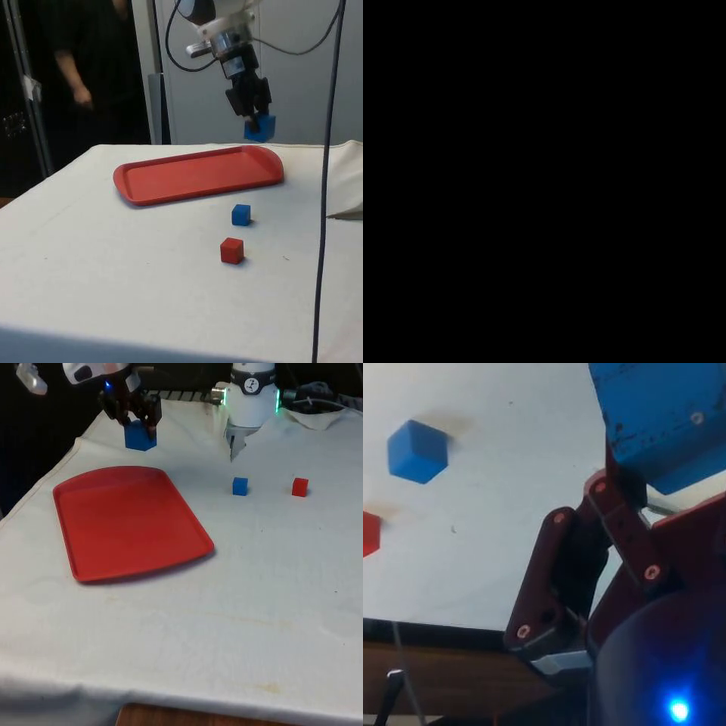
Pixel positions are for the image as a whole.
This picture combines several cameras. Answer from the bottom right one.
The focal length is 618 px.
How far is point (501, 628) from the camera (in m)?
0.821
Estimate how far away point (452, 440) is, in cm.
44.7
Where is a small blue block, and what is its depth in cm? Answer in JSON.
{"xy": [417, 451], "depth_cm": 41.1}
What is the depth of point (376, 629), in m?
0.914
